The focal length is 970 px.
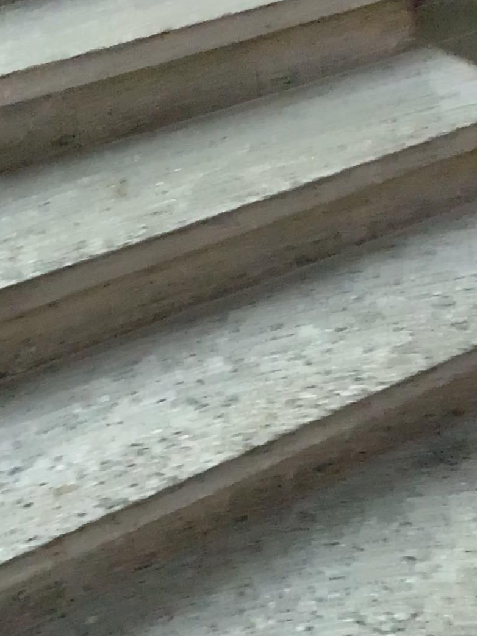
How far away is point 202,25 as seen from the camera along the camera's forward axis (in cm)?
159

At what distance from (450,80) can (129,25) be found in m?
0.55

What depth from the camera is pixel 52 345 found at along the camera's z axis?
55.8 inches

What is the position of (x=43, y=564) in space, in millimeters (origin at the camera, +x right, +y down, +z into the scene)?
(-237, 300, 1190)

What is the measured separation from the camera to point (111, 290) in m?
1.42

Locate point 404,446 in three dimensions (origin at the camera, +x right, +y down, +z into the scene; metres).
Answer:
(0.24, 0.19, 1.41)

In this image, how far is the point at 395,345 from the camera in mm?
1364

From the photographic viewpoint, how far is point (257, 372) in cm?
135

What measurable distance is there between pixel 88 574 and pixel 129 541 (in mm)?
71

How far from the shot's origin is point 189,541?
1306mm

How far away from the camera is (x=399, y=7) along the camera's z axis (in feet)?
5.84

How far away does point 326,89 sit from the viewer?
1.73 metres

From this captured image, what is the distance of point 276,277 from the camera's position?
1545 millimetres

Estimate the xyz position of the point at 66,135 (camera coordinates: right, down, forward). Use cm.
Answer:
(-28, -29, 161)

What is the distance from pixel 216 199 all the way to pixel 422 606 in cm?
64
